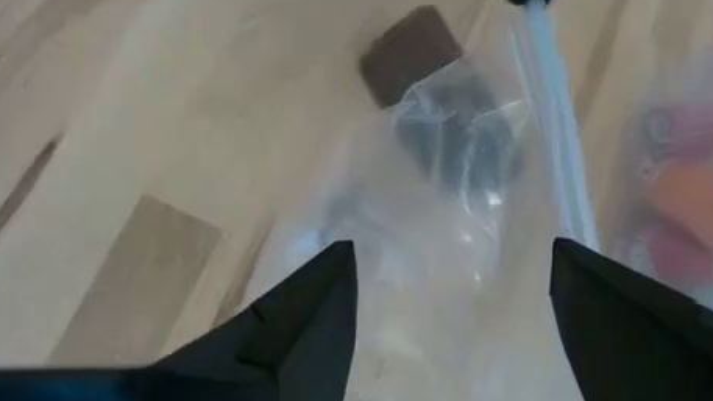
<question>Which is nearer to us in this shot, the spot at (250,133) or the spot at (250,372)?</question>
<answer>spot at (250,372)</answer>
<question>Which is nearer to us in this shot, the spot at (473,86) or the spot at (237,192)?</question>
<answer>spot at (237,192)</answer>
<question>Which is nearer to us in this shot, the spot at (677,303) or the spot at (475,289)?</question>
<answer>spot at (677,303)</answer>
